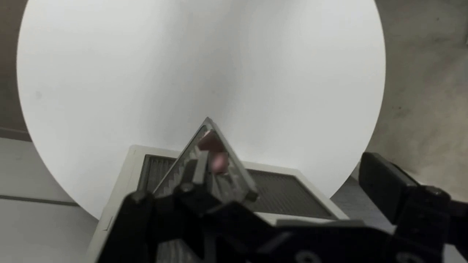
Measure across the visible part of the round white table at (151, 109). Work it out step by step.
True span ≈ 91.4 cm
Endpoints: (22, 109), (380, 109)
Span in the image = 380 - 22 = 358 px
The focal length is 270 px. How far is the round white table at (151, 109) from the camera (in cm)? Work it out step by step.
Depth = focal length × true span / span in the image = 270 × 91.4 / 358 = 68.9 cm
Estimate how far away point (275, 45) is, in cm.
65.6
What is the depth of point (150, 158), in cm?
63.9
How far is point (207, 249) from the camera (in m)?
0.10
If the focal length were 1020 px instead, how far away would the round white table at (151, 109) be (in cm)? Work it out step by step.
Depth = focal length × true span / span in the image = 1020 × 91.4 / 358 = 260.4 cm
